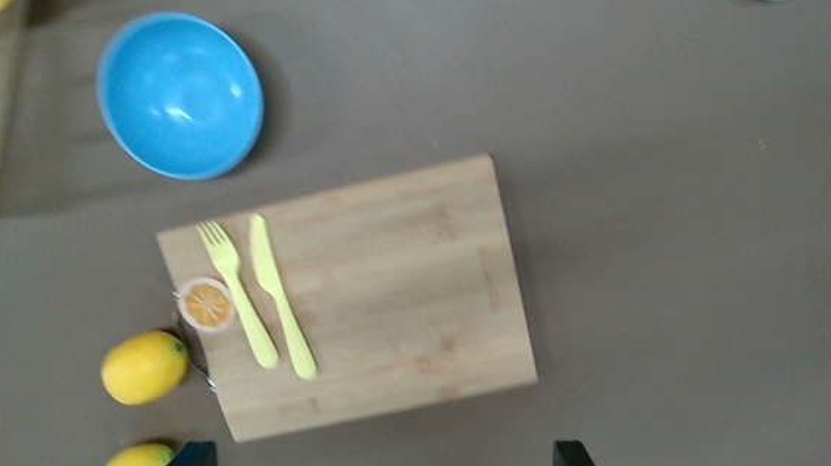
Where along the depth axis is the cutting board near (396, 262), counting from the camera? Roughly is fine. 55 centimetres
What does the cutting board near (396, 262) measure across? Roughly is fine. 32 centimetres
